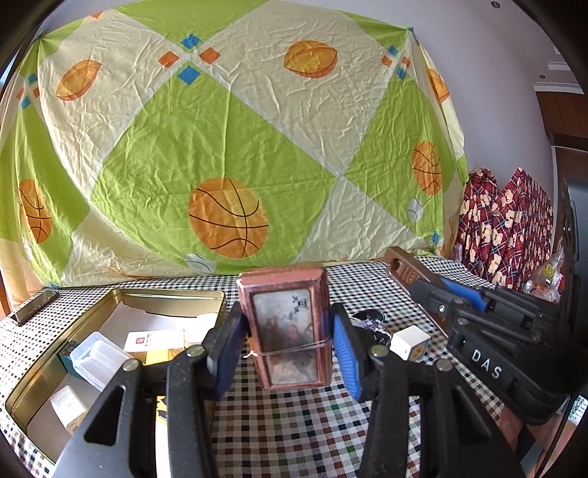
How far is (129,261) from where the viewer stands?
0.40 m

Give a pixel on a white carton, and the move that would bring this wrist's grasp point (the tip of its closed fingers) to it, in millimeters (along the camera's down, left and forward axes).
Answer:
(154, 340), offset (66, 150, 77)

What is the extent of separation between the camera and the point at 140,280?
0.43 meters

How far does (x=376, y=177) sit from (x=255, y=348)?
1.633 ft

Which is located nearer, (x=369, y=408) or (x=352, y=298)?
(x=369, y=408)

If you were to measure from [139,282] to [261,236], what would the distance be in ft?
0.97

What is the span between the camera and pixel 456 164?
58.5cm

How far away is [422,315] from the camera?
12.07 inches

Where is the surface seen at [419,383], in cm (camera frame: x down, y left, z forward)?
(4.9, -4.8, 6.2)

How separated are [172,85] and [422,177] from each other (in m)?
0.65

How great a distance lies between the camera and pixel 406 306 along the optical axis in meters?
0.34

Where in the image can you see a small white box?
[68, 405]

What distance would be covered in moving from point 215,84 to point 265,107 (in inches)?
4.57

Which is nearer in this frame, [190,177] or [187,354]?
[187,354]

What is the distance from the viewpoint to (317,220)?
0.47 meters

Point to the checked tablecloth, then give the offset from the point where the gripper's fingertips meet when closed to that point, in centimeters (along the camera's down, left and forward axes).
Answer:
(287, 423), offset (11.4, 0.0, 2.3)

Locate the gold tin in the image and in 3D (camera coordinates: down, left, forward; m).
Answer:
(121, 294), at (0.069, 0.265, 0.283)

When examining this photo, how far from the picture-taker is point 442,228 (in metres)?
0.56

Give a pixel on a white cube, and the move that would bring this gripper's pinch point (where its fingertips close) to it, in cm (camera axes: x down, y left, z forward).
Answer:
[410,342], offset (6.5, -13.5, 7.5)

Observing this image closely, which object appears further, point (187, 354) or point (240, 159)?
point (240, 159)

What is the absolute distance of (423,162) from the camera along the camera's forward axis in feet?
1.69

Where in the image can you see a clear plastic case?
(97,359)

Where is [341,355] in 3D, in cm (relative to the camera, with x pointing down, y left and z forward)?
(4.5, -2.3, 8.8)
